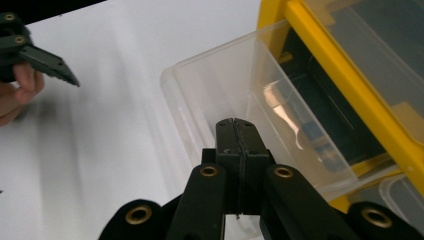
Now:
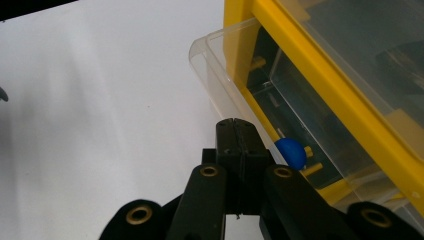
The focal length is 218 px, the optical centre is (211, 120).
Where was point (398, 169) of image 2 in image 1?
[398, 149]
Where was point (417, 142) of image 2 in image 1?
[416, 128]
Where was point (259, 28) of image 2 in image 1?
[289, 28]
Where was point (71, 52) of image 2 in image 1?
[116, 44]
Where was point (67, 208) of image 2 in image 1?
[117, 176]
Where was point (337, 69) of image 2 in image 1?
[354, 66]
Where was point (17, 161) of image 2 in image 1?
[76, 135]
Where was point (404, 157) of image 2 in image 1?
[404, 139]
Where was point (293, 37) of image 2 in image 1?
[318, 38]
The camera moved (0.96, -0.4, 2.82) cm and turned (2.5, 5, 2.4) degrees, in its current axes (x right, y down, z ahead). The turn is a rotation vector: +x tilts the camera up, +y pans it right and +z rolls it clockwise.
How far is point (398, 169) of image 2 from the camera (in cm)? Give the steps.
Same point in image 1: (398, 149)
Lens distortion: small
Without the rotation = (398, 149) rotated by (-2.5, -5, -2.4) degrees = (369, 149)
Parallax in x = 369 - 398 = -29 px
Pixels from centre = 369 - 211 = 158 px
Depth = (focal length * move right - pixels from centre * move ahead) / parallax = (218 * 0.96 - 158 * 2.82) / (-29) = (209.28 - 445.56) / (-29) = -236.28 / (-29) = 8.1 cm
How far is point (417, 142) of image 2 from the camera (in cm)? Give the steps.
Same point in image 1: (416, 128)
Lens distortion: small
Without the rotation = (416, 128) rotated by (-2.5, -5, -2.4) degrees = (383, 129)
Parallax in x = 383 - 417 = -34 px
Pixels from centre = 383 - 211 = 172 px
Depth = (focal length * move right - pixels from centre * move ahead) / parallax = (218 * 0.96 - 172 * 2.82) / (-34) = (209.28 - 485.04) / (-34) = -275.76 / (-34) = 8.1 cm
